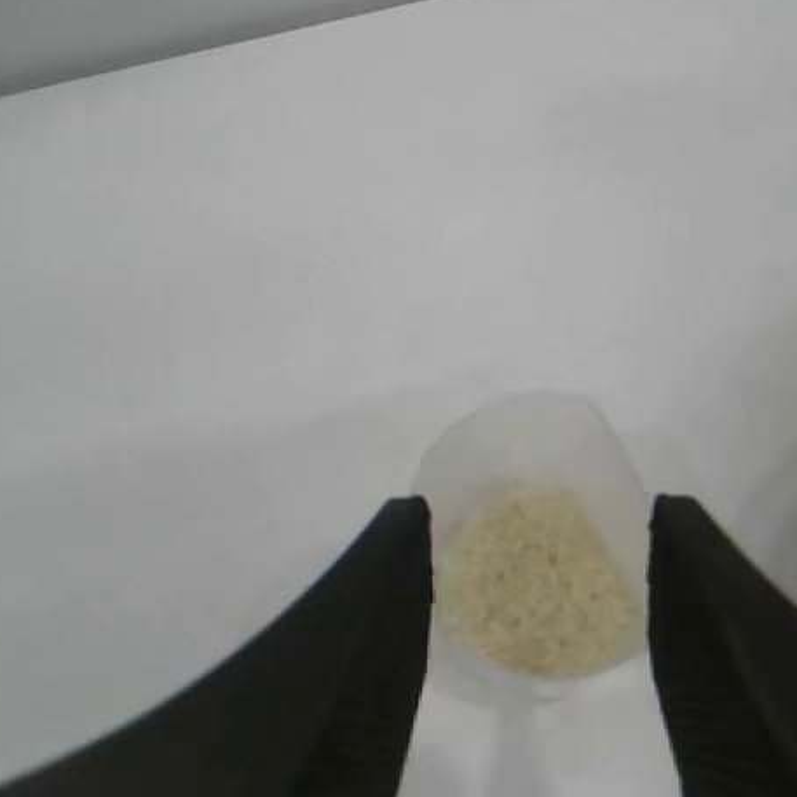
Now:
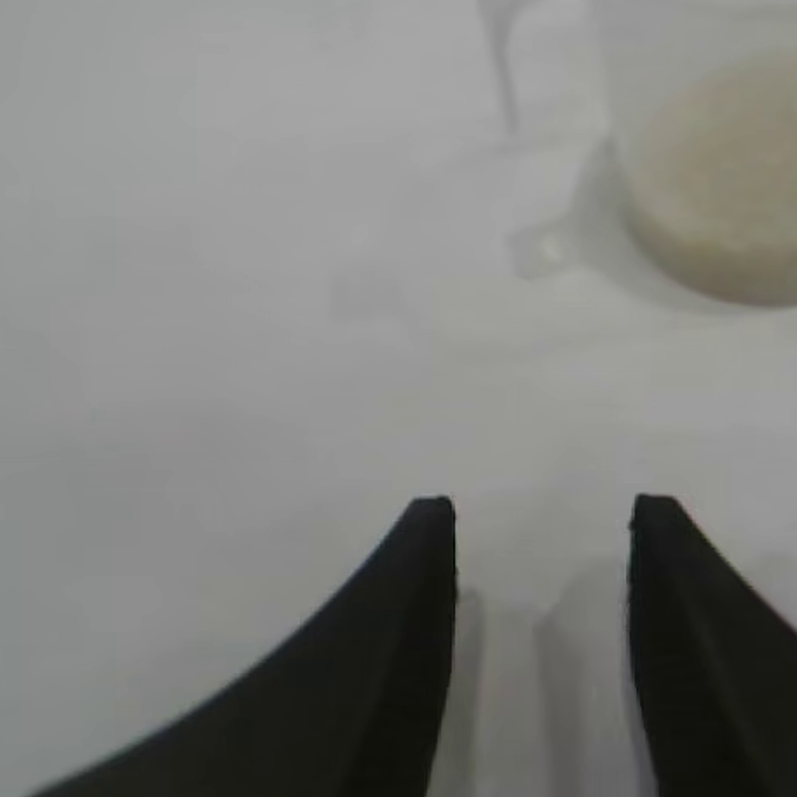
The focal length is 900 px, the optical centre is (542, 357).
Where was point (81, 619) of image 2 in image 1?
out of view
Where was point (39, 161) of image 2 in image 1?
out of view
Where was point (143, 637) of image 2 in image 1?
out of view
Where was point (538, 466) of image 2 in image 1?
out of view
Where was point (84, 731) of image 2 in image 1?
out of view
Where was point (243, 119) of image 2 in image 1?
[52, 575]
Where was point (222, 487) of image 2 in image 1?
out of view
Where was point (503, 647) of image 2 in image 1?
out of view
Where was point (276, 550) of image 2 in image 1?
out of view
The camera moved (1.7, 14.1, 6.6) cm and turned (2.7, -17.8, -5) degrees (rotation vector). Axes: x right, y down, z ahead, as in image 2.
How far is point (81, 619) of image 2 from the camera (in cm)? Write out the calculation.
In image 1: out of view, so can't triangulate
Depth by eye ≈ 17.2 cm
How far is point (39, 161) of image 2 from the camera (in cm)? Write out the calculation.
In image 1: out of view, so can't triangulate
Depth by eye ≈ 25.4 cm
